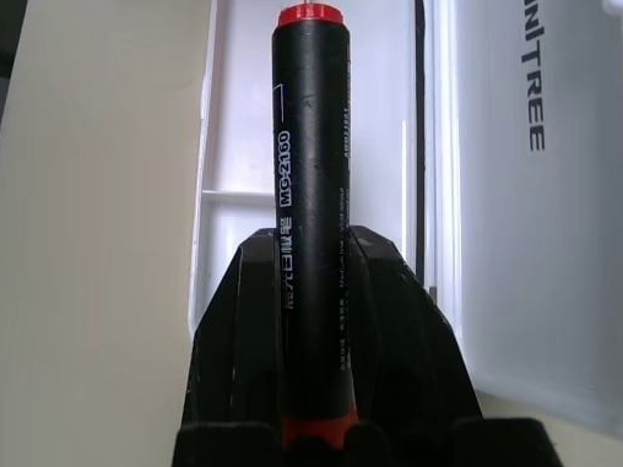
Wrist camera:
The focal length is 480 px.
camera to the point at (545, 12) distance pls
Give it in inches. 5.5 inches
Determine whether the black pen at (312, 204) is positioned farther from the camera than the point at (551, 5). nope
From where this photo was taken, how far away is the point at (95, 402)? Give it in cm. 17.0 centimeters
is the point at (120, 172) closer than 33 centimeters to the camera yep
